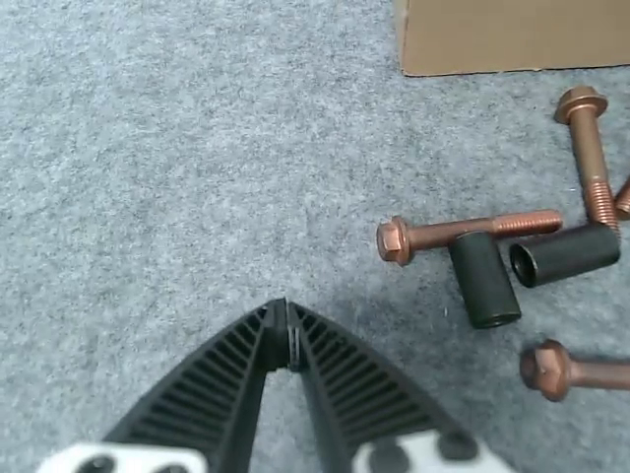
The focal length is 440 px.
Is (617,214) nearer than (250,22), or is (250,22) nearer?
(617,214)

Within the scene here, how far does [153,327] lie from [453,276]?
0.126 metres

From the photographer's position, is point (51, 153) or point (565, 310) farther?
point (51, 153)

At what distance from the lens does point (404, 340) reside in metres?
0.172

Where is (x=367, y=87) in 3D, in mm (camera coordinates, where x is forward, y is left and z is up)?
(233, -29, 78)

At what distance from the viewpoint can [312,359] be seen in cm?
10.2

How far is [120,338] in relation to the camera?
184mm

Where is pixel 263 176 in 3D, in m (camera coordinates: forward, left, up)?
(0.214, 0.024, 0.029)

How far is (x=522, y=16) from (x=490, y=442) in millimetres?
178

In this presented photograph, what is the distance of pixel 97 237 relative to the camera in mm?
206

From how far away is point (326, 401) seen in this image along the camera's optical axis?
0.088 meters

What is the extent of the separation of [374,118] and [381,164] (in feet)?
0.093

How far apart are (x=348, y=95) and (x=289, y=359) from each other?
0.159 meters

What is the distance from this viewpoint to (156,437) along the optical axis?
0.078 m

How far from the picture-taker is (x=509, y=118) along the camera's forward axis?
215mm

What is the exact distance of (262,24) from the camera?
0.265 m

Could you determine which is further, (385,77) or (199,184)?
(385,77)
